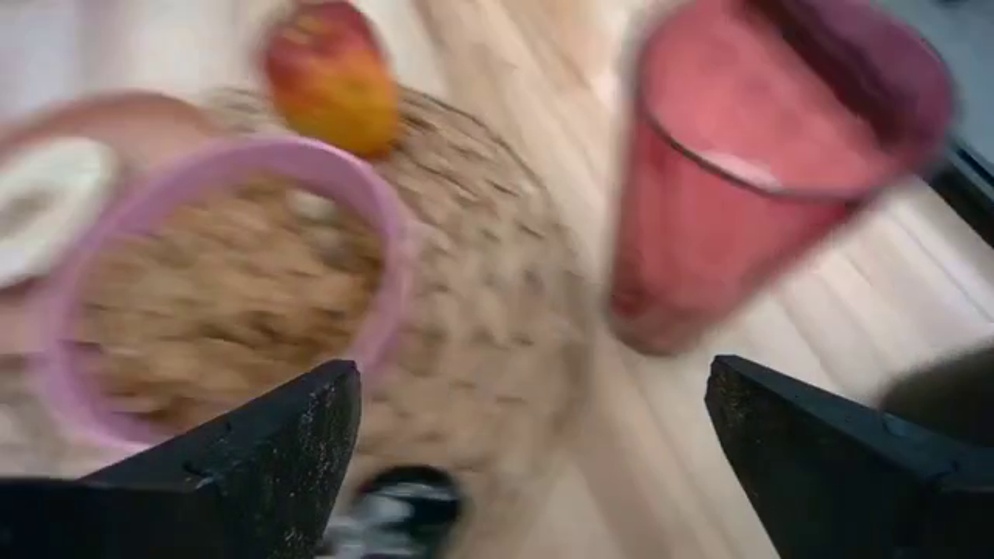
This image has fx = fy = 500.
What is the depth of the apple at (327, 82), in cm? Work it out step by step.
Real size: about 6.6 cm
Opposite edges: (273, 104), (386, 59)
Size in pixels = sqrt((386 - 273)^2 + (104 - 59)^2) = 122 px
Distance from the camera = focal length * real size / size in pixels = 500 * 6.6 / 122 = 27.0 cm
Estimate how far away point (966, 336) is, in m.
0.267
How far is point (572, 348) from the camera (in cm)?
26.7
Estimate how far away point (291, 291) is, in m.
0.208
